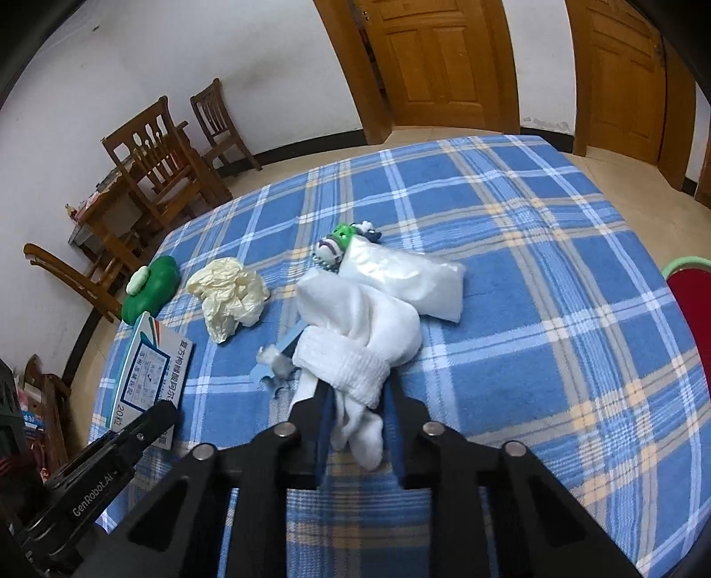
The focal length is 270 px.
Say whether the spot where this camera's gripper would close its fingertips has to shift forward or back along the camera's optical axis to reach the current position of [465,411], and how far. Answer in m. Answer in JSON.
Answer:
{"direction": "back", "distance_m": 0.019}

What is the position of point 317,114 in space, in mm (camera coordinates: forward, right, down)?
(1503, -267, -1323)

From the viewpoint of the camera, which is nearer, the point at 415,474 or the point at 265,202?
the point at 415,474

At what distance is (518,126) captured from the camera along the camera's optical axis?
1090 millimetres

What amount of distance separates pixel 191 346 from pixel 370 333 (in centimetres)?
15.5

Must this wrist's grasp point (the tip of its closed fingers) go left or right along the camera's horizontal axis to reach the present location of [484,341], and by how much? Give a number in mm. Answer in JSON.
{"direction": "right", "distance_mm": 63}

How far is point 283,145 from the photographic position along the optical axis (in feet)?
5.887

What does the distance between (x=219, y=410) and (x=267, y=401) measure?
1.52 inches

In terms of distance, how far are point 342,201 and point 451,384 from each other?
187mm

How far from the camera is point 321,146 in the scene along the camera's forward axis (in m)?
1.722

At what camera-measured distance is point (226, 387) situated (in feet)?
0.522

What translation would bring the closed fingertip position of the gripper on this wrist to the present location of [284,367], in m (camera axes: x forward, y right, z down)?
(0.012, -0.040, -0.005)

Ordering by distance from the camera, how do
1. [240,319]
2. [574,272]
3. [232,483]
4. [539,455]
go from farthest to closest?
[240,319] > [574,272] > [539,455] > [232,483]

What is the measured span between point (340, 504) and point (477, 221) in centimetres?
19.2

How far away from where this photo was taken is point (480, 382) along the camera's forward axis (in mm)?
116

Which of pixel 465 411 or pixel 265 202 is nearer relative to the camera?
pixel 465 411

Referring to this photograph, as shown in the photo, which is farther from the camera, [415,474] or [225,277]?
[225,277]

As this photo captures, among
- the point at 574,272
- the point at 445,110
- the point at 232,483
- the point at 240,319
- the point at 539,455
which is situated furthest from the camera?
the point at 445,110

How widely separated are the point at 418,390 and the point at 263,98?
2.145 metres

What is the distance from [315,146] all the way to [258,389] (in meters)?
2.029

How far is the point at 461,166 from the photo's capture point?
22.0 cm

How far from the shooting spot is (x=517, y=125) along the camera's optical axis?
1087mm

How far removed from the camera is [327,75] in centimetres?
121.9

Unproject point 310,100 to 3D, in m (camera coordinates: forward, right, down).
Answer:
(1.407, -0.305, -1.386)

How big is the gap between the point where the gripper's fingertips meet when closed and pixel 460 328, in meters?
0.059

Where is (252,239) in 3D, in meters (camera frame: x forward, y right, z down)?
(0.249, -0.102, -0.069)

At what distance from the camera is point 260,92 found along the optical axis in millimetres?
1391
